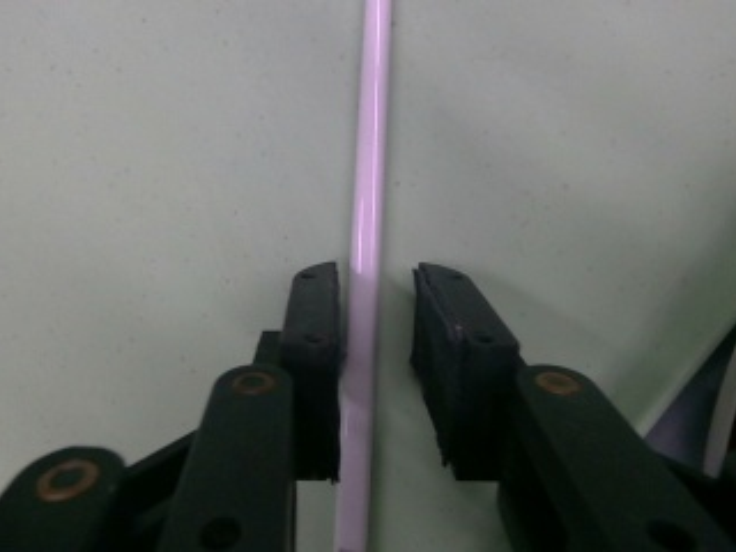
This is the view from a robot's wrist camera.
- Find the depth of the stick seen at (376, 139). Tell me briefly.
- The estimated depth of the stick seen at (376, 139) from the camera is 10.5 centimetres.
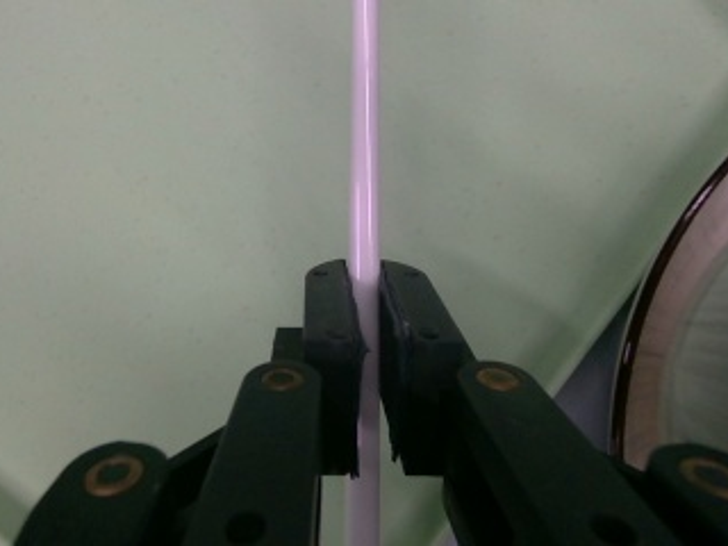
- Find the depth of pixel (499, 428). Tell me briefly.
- The estimated depth of pixel (499, 428) from the camera is 6.0 centimetres.
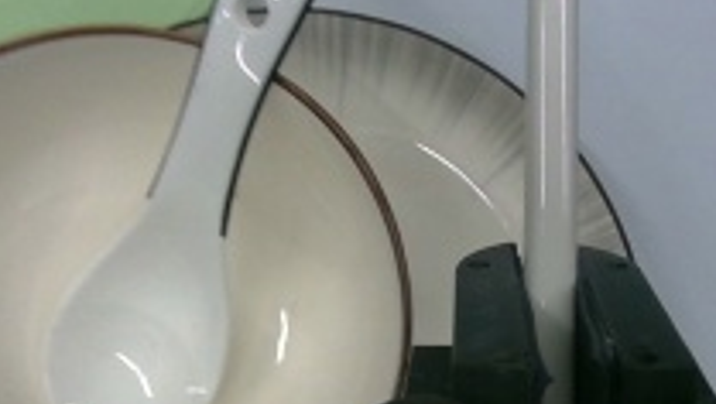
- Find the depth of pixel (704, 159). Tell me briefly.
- The estimated depth of pixel (704, 159) from the camera is 21.9 centimetres.
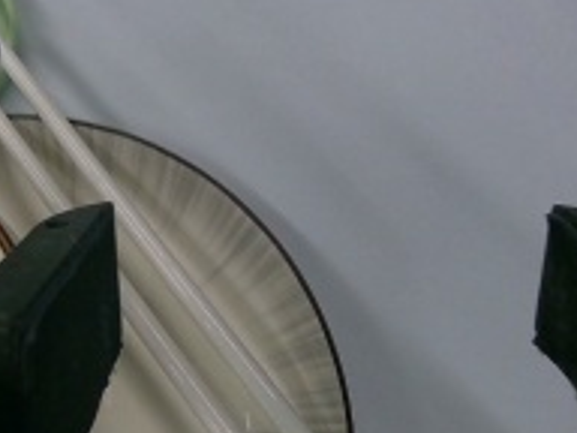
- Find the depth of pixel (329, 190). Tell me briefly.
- The estimated depth of pixel (329, 190) from the camera is 20.8 centimetres.
